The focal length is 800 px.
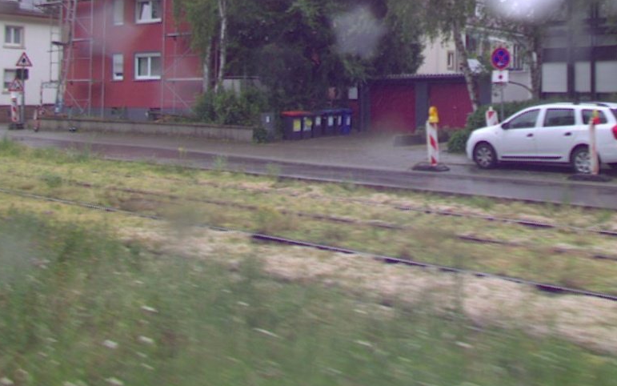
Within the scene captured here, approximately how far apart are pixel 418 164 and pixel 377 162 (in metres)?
1.40

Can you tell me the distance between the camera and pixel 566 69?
25.7 metres

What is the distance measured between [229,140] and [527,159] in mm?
15247

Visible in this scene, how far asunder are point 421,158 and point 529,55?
4185mm

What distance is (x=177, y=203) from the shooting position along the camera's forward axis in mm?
13035

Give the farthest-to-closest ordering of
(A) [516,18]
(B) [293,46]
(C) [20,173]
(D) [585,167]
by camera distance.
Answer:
(B) [293,46] → (A) [516,18] → (C) [20,173] → (D) [585,167]

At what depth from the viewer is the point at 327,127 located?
31840 millimetres

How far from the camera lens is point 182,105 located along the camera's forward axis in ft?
123

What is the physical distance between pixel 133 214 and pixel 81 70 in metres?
32.5

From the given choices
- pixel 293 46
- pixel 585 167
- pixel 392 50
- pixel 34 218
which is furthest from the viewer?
pixel 392 50

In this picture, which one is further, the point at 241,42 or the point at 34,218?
the point at 241,42

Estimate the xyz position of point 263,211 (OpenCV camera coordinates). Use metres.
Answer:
(-0.64, 0.24, 12.20)

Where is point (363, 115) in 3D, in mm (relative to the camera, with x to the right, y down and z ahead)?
(2415, -3249, 34683)

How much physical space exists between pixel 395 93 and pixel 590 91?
10188 mm

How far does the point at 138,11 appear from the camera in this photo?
39707 millimetres

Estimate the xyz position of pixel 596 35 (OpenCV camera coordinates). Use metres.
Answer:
(9.33, -4.88, 24.75)

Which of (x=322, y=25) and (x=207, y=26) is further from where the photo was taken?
(x=322, y=25)

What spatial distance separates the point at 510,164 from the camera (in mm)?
18186

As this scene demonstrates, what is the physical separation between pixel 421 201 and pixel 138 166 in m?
8.48

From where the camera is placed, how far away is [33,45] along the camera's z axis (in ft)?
174

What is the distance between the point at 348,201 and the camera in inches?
517

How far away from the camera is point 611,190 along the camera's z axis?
15134 mm

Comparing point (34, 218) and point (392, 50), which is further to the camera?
point (392, 50)
